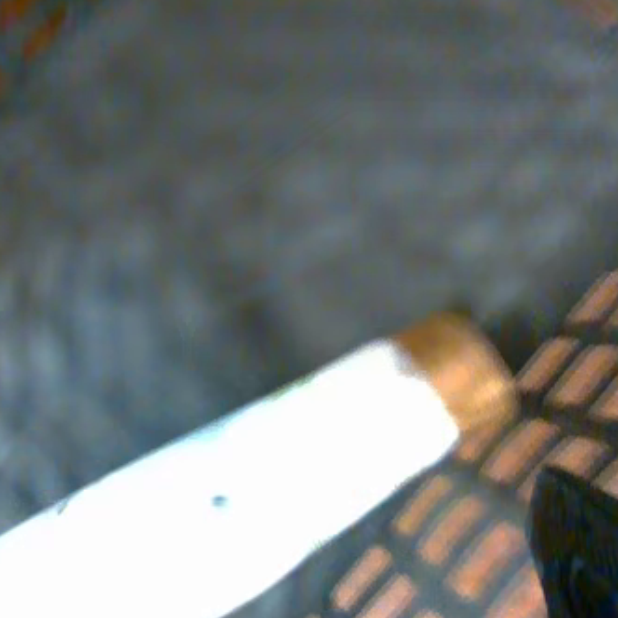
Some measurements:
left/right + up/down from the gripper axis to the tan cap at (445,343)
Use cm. Move the gripper 8.0 cm to the right and 4.7 cm down.
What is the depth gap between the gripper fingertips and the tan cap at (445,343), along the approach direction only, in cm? Estimated 12.7 cm.
